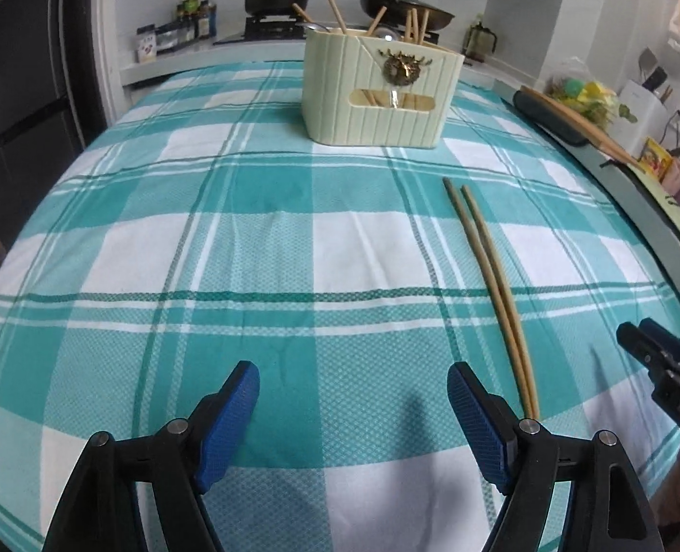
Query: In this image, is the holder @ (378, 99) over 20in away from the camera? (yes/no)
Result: no
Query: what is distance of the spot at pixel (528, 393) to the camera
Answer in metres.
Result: 0.136m, roughly.
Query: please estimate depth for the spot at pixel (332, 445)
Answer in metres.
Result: Estimated at 0.118m.
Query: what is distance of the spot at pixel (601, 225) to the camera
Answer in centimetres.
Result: Looks like 28.0cm.
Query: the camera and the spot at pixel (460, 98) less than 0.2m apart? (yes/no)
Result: no
